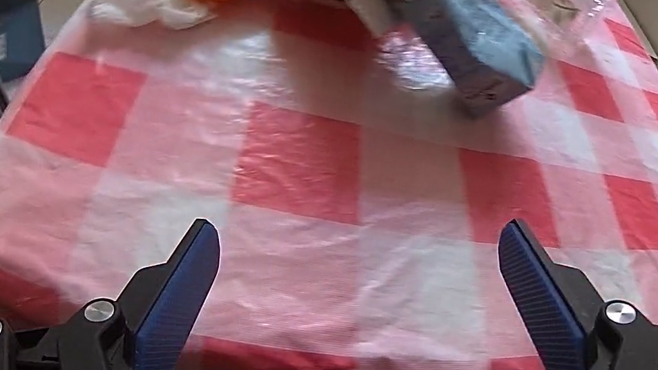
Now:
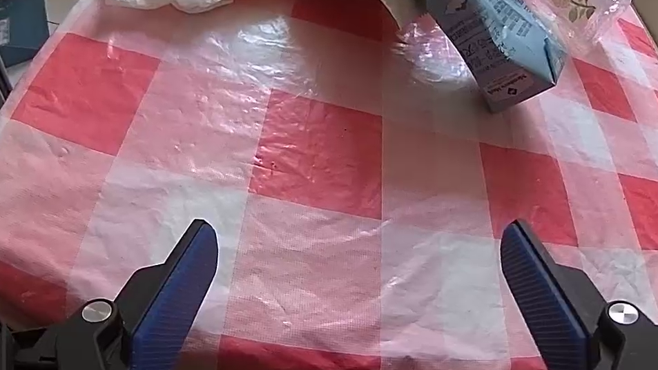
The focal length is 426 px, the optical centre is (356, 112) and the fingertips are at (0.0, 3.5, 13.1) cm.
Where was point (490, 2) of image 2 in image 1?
[465, 9]
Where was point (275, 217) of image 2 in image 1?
[255, 224]
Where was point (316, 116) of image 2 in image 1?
[296, 126]
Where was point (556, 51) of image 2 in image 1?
[534, 55]
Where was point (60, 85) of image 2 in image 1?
[51, 102]
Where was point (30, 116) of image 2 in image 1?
[23, 131]
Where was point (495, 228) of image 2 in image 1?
[474, 231]
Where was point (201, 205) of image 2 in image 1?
[185, 213]
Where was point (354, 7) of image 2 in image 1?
[335, 18]
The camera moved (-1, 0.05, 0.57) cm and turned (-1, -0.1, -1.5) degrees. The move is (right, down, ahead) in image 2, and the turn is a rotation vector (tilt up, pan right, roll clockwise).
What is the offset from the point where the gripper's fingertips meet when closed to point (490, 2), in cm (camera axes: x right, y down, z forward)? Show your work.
Match in image 1: (465, 9)
Lens distortion: too large to triangulate
Depth ≈ 21.6 cm
Right of the camera ≈ 7.2 cm
Down from the camera ≈ -5.9 cm
Offset = (right, down, depth) - fingertips = (7.2, -5.9, 21.6) - (0.0, 3.5, 13.1) = (7.2, -9.4, 8.5) cm
Would closing now pinch that exact spot? no
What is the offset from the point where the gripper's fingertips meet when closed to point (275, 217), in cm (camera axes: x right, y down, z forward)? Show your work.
Match in image 1: (255, 224)
Lens distortion: too large to triangulate
Depth ≈ 15.5 cm
Right of the camera ≈ -3.0 cm
Down from the camera ≈ 4.0 cm
Offset = (right, down, depth) - fingertips = (-3.0, 4.0, 15.5) - (0.0, 3.5, 13.1) = (-3.0, 0.5, 2.4) cm
Would closing now pinch that exact spot? no
